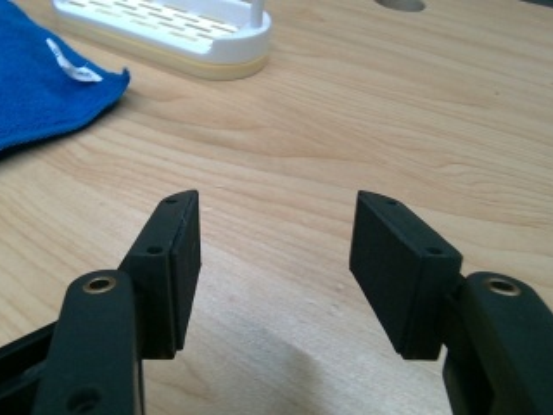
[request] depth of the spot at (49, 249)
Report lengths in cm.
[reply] 14.5cm
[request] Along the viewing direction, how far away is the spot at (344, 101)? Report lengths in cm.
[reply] 24.0cm
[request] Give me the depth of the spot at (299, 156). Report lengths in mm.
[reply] 201mm
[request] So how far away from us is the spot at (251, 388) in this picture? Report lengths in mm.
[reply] 122mm
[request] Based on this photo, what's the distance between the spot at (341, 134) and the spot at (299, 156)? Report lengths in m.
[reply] 0.033m
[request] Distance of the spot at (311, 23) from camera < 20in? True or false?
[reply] true
